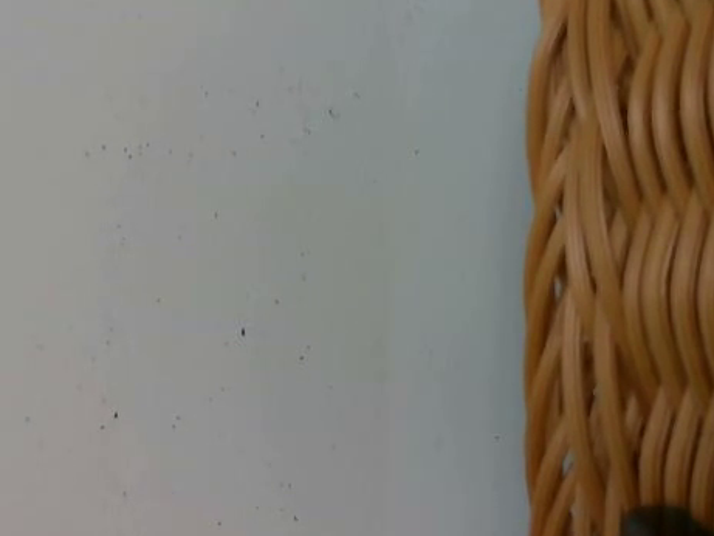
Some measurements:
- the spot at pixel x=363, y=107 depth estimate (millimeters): 260
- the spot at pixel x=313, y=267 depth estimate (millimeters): 248
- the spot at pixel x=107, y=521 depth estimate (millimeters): 216
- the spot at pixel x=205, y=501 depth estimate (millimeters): 227
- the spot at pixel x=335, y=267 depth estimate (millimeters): 252
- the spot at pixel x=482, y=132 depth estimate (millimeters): 286
